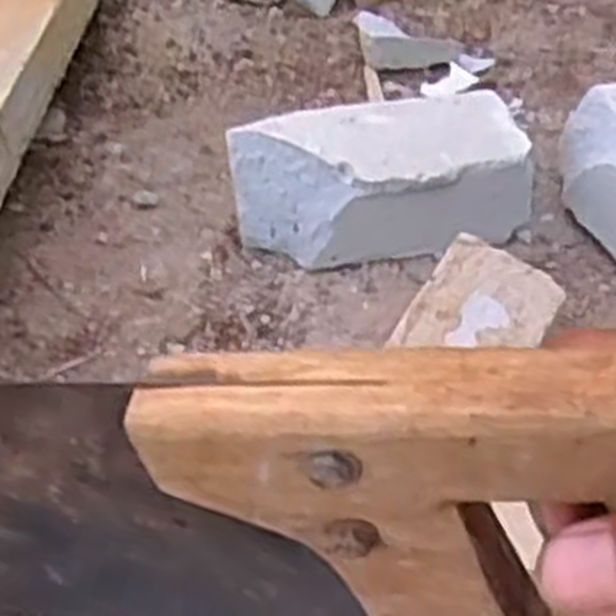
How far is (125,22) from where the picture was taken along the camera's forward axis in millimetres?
1000

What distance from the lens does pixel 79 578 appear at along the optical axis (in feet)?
0.968

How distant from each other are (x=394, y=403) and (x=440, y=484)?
0.021m

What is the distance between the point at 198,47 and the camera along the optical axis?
38.71 inches

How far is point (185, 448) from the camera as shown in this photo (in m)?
0.229

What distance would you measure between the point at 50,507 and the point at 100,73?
737 millimetres

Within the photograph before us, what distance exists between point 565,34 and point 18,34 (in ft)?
1.600

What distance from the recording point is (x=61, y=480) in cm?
26.3

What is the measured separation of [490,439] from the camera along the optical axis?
0.214 m

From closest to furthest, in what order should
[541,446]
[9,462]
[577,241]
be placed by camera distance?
[541,446] < [9,462] < [577,241]

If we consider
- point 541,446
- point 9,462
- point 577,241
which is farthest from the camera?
point 577,241

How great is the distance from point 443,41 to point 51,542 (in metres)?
0.770

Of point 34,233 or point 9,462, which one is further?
point 34,233

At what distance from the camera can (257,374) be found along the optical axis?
23.1 centimetres

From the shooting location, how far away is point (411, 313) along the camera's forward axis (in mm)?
594

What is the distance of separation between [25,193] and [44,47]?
11.3 cm

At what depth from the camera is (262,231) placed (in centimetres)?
74.8

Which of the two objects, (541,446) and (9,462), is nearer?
(541,446)

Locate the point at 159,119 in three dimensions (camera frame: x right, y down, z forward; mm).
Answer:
(-124, -159, 913)

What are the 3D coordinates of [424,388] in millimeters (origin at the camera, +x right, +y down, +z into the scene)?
(24, 17, 221)

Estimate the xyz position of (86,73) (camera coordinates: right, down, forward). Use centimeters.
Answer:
(-19.2, -20.5, 95.3)

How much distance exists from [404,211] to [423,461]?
49.8 centimetres

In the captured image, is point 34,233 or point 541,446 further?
point 34,233
